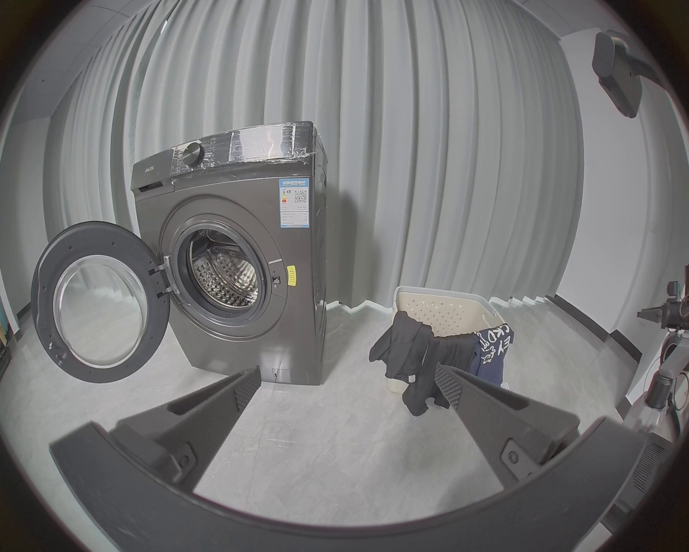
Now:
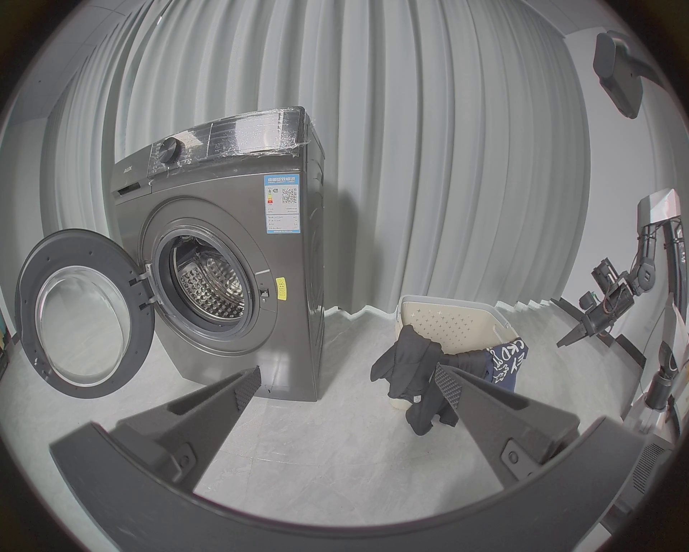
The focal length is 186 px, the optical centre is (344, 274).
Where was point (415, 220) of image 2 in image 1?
[411, 219]
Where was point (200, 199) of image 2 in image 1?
[220, 198]
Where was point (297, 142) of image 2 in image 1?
[308, 152]
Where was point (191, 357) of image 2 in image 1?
[202, 344]
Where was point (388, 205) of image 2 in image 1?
[385, 205]
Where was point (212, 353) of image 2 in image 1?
[224, 339]
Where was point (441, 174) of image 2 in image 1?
[435, 175]
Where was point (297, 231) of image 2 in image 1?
[307, 226]
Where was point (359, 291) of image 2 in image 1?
[358, 285]
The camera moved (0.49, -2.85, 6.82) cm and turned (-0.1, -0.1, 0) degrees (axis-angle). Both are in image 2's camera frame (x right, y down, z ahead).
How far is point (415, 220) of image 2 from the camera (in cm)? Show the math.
Same point in image 1: (411, 219)
Lens distortion: small
Corrected for the turn = (411, 219) rotated by (0.1, 0.1, 0) degrees = (411, 219)
Parallax in x = 411 − 415 = -4 px, too small to triangulate
Depth by eye ≈ 96.4 cm
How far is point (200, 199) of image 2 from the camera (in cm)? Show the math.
Same point in image 1: (220, 198)
Lens distortion: too large to triangulate
Depth by eye ≈ 32.0 cm
